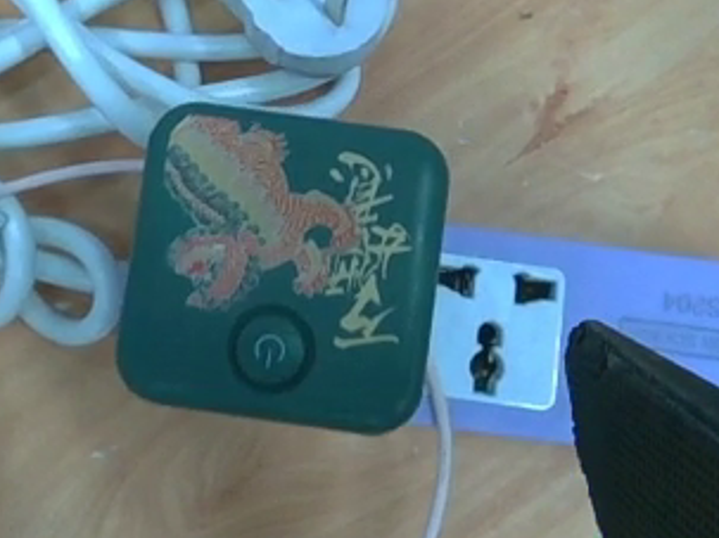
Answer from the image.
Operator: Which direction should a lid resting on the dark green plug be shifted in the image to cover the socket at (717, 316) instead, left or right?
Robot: Right
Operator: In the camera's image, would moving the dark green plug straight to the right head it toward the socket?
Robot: Yes
